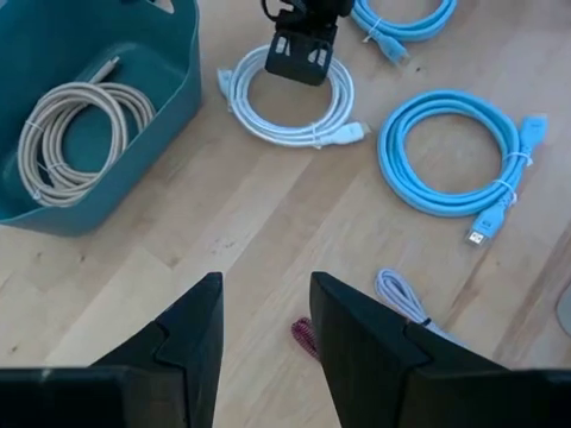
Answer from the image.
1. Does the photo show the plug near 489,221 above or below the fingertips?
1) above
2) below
1
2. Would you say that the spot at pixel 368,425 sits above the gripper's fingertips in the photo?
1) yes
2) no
2
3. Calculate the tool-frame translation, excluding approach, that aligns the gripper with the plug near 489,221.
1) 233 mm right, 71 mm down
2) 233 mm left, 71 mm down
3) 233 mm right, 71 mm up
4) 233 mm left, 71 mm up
1
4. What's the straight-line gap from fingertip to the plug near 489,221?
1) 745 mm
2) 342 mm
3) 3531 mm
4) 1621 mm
2
